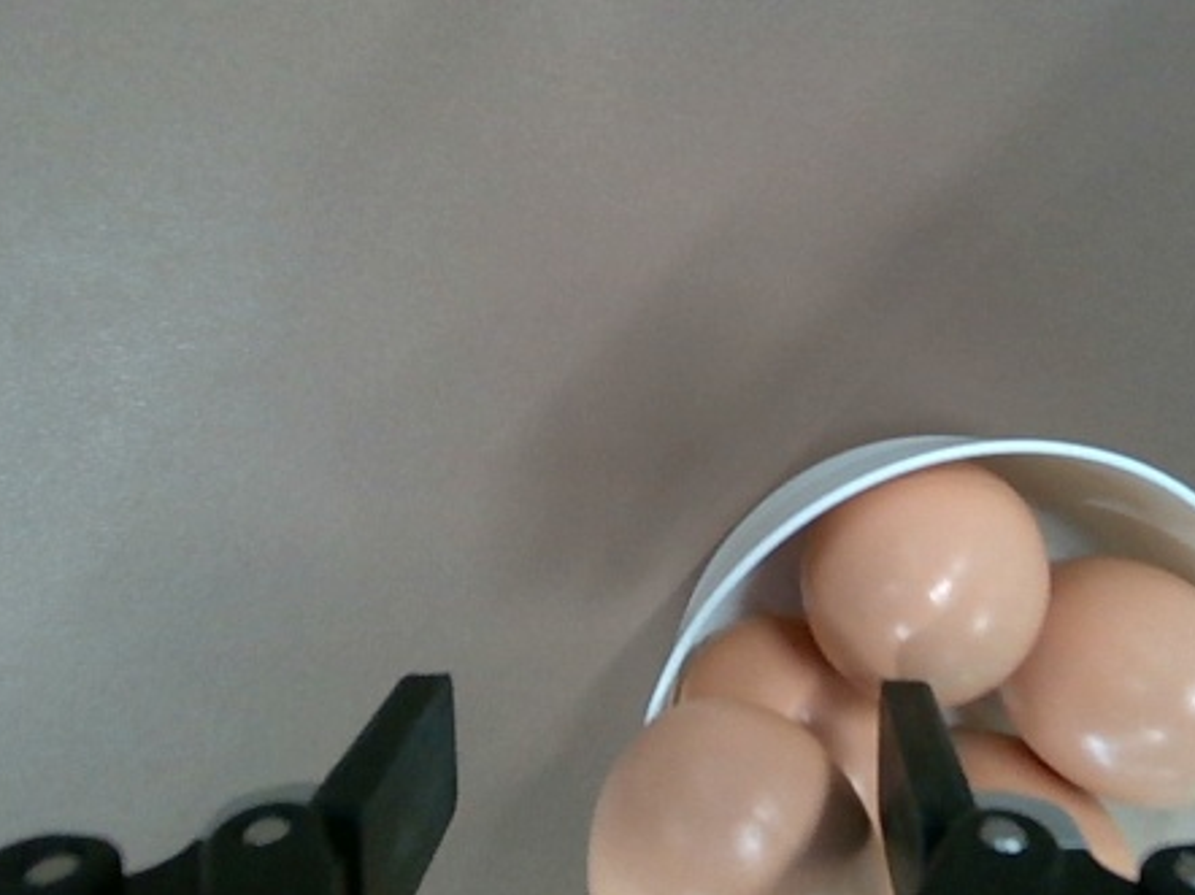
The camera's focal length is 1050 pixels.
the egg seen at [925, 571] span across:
4.1 centimeters
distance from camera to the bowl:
19.4 centimeters
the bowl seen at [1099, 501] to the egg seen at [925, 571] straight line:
4.7 centimeters
